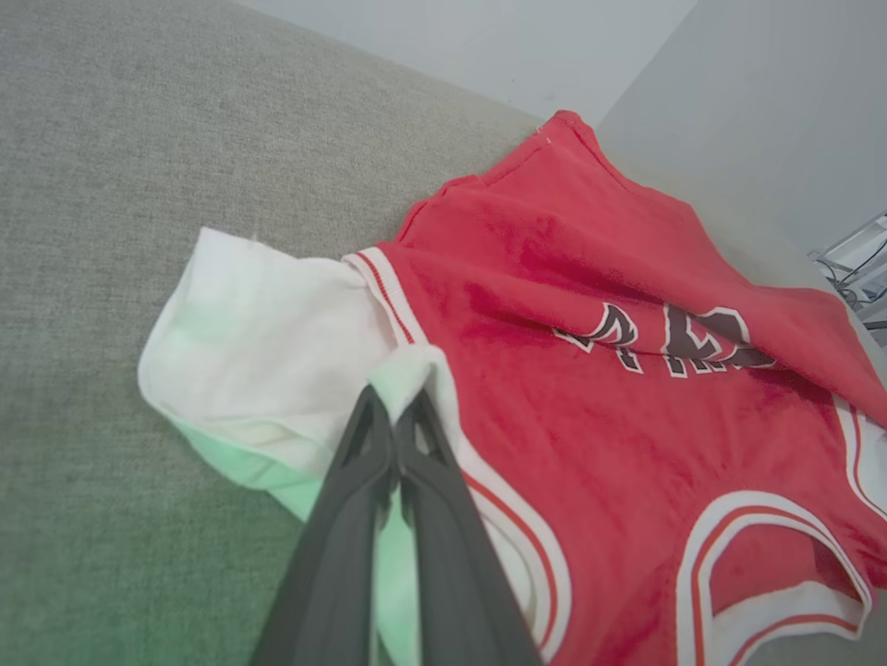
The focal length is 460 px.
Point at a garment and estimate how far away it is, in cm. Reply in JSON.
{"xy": [711, 493], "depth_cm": 18.1}
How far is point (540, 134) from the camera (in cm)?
28.1
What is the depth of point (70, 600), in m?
0.091
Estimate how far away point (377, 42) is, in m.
0.492
